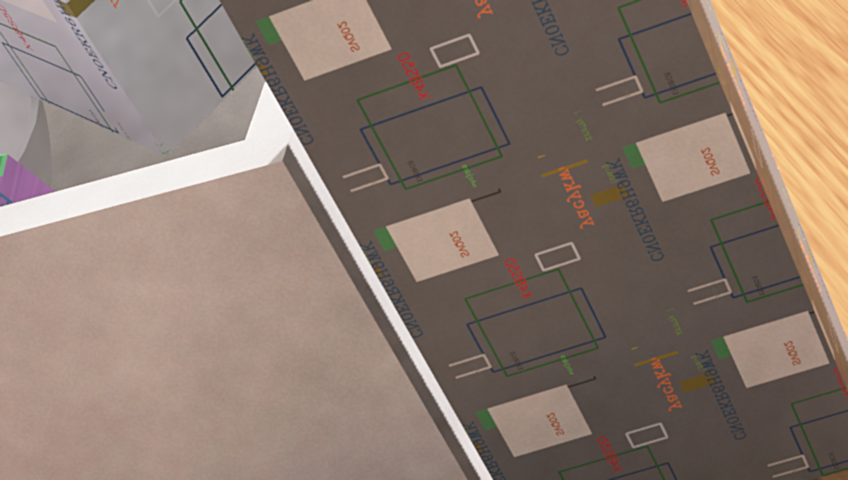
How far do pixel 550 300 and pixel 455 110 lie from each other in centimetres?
5.4

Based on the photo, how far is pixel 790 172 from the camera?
572 millimetres

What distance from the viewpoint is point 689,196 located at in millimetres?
430

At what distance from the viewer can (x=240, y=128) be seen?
714 millimetres

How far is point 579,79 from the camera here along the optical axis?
41.3cm

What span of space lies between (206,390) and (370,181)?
3.73 inches

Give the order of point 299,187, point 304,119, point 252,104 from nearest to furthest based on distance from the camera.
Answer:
point 304,119
point 299,187
point 252,104

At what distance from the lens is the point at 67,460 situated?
1.716 ft

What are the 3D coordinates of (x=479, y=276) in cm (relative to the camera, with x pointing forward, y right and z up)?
(44.4, 1.2, -0.8)

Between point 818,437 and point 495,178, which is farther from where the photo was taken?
point 818,437

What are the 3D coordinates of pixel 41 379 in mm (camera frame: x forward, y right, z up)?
(505, -94, -34)

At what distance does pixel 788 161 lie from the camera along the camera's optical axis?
0.576m

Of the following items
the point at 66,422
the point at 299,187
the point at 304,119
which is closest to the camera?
the point at 304,119

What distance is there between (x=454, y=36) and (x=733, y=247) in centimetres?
7.9

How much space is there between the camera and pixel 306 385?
493mm

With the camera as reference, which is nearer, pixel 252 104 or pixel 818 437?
pixel 818 437

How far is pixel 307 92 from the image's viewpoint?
416 mm

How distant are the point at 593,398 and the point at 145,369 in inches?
4.37

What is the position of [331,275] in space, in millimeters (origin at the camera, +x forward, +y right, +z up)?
(468, -21, -8)

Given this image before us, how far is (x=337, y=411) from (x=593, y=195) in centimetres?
10.1

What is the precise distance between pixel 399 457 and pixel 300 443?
0.081 ft

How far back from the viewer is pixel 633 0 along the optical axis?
1.316ft
